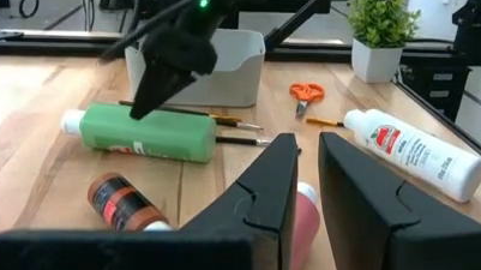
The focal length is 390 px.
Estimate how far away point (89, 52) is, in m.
0.681
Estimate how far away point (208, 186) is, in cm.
36.5
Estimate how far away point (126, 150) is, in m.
0.397
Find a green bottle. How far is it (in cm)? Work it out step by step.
Pixel: (175, 136)
Edge pixels: (61, 121), (215, 140)
Apparent size = √((215 − 61)² + (140 − 121)²) = 155 px
Real size ≈ 16.6 cm
Distance = focal length × real size / apparent size = 390 × 16.6 / 155 = 41.8 cm
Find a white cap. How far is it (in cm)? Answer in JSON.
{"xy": [73, 115], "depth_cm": 40.7}
